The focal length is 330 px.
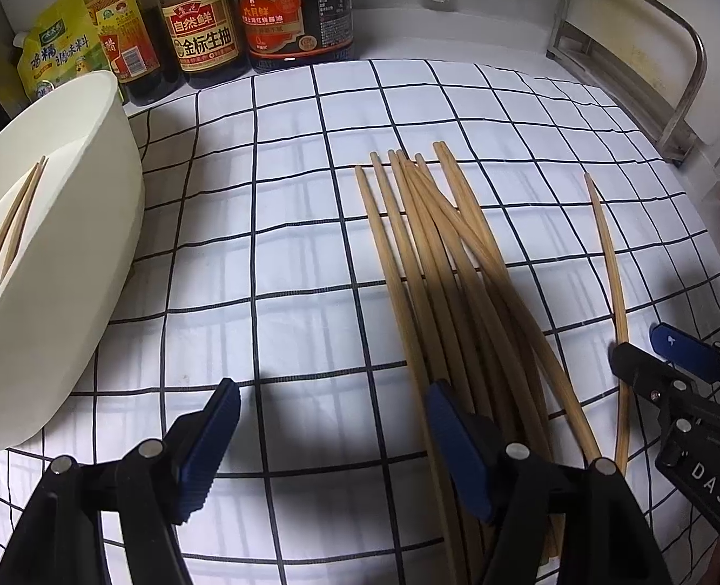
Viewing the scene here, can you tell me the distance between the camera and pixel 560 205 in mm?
181

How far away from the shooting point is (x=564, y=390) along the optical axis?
129mm

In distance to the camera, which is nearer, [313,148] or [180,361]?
[180,361]

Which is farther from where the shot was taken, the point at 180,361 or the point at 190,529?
the point at 180,361

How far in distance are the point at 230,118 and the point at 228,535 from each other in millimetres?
257

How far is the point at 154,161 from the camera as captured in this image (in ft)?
0.648

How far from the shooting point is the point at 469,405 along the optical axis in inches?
4.98

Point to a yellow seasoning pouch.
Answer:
(55, 53)

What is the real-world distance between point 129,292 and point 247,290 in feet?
0.237

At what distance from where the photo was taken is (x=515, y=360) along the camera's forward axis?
5.26 inches

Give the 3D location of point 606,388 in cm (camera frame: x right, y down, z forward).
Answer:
(12.8, 4.7, 13.0)

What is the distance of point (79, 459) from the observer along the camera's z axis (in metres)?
0.106

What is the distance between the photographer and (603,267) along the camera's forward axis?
0.161 m

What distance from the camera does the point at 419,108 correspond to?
21.0cm

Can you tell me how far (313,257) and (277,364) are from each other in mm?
54

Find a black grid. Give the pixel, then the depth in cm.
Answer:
(291, 239), 16.3 cm

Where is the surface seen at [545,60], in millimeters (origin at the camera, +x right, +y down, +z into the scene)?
(255, -308, 308)

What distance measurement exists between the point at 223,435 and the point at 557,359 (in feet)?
0.480

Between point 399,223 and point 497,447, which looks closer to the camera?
point 497,447
